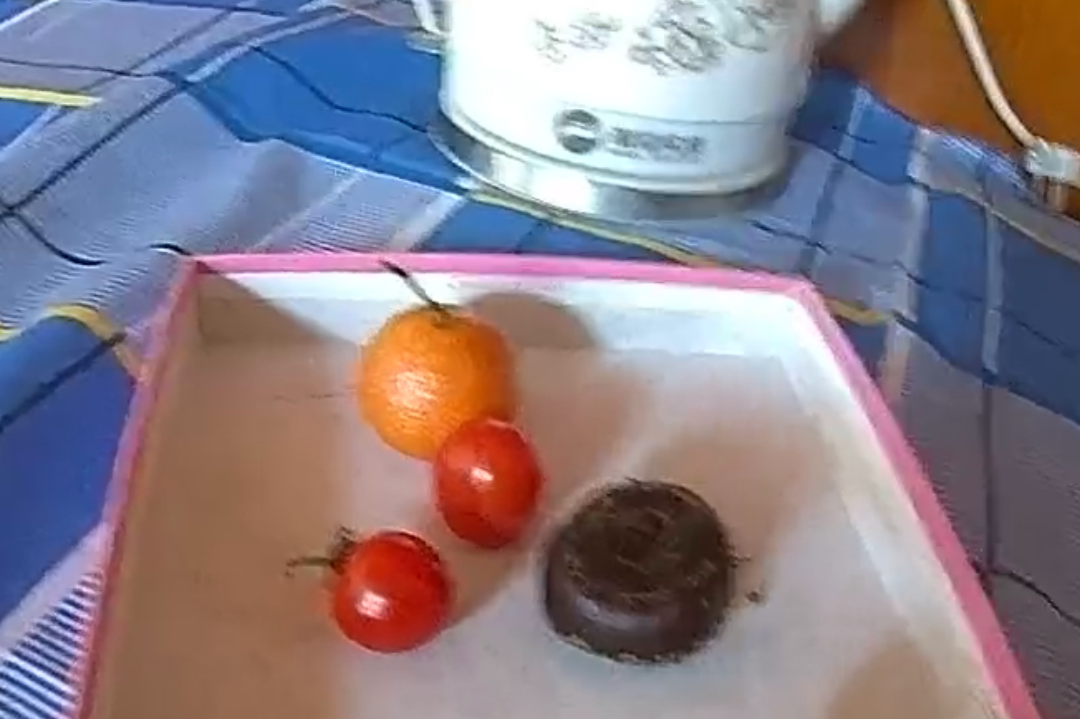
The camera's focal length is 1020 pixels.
From the camera's viewpoint, should the dark brown fruit at (x=641, y=569) be moved right or left to close the sideways gap to the orange at (x=439, y=366)? Left
Using screen coordinates where y increases downward, is the dy needed to move a cursor from the orange at (x=439, y=366) to the dark brown fruit at (x=641, y=569) positive or negative? Positive
True or false: from the camera, it is false that the dark brown fruit at (x=641, y=569) is right of the orange at (x=439, y=366)? False
